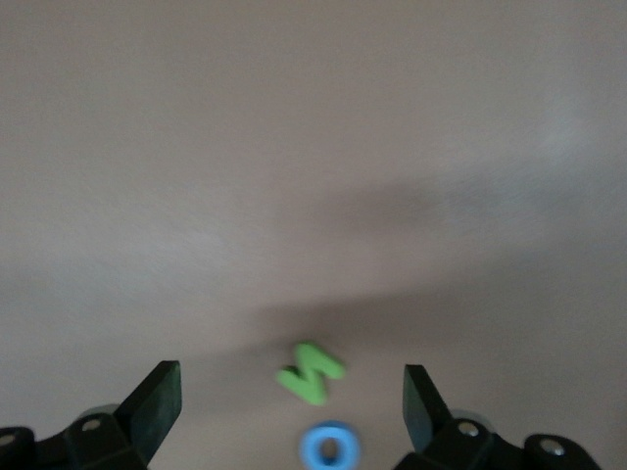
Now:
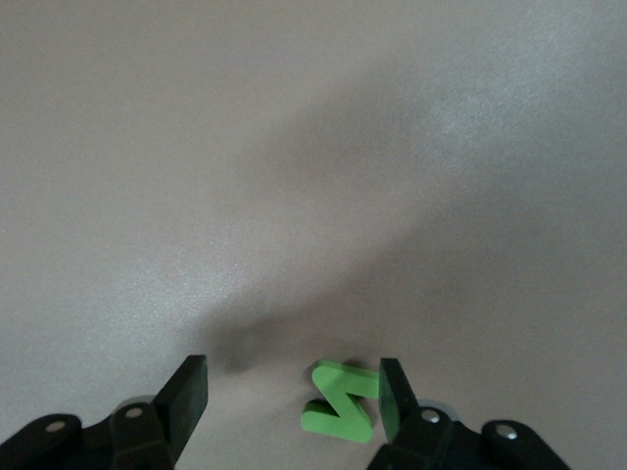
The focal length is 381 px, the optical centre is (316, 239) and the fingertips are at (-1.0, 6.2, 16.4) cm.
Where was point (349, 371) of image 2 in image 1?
[322, 355]
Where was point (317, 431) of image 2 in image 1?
[284, 384]
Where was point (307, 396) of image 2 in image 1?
[284, 360]
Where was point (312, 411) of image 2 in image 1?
[284, 371]
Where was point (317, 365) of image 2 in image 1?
[302, 343]
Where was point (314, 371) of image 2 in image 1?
[298, 346]
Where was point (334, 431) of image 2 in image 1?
[296, 389]
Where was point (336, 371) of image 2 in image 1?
[314, 351]
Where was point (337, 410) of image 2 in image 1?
[304, 377]
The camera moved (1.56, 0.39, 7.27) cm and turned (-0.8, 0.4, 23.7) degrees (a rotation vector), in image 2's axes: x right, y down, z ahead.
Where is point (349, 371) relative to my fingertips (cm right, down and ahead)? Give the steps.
Same point in image 1: (322, 355)
Lens distortion: small
Without the rotation = (322, 355) rotated by (0.8, -0.4, -23.7) degrees = (364, 338)
Disparity in y = 338 - 371 = -33 px
Pixels from centre = 338 - 239 = 99 px
Depth = (focal length * move down - pixels from centre * move ahead) / disparity = (381 * 0.39 - 99 * 7.27) / (-33) = (148.59 - 719.73) / (-33) = -571.14 / (-33) = 17.3 cm
Right of the camera = (x - centre x) * depth / focal length = (349 - 316) * 17.3 / 381 = 1.5 cm
Down from the camera = (y - centre y) * depth / focal length = (371 - 239) * 17.3 / 381 = 6.0 cm
From the fingertips = (right, down, depth) - fingertips = (1.5, 6.0, 17.3) - (-1.0, 6.2, 16.4) = (2.5, -0.2, 0.9) cm
Would closing now pinch that exact spot? maybe
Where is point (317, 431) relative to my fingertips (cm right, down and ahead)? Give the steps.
Same point in image 1: (284, 384)
Lens distortion: small
Without the rotation = (284, 384) rotated by (0.8, -0.4, -23.7) degrees = (341, 379)
Disparity in y = 379 - 431 = -52 px
Pixels from centre = 379 - 239 = 140 px
Depth = (focal length * move down - pixels from centre * move ahead) / disparity = (381 * 0.39 - 140 * 7.27) / (-52) = (148.59 - 1017.8) / (-52) = -869.21 / (-52) = 16.7 cm
Right of the camera = (x - centre x) * depth / focal length = (317 - 316) * 16.7 / 381 = 0.0 cm
Down from the camera = (y - centre y) * depth / focal length = (431 - 239) * 16.7 / 381 = 8.4 cm
From the fingertips = (right, down, depth) - fingertips = (0.0, 8.4, 16.7) - (-1.0, 6.2, 16.4) = (1.0, 2.2, 0.3) cm
Would closing now pinch that exact spot? no
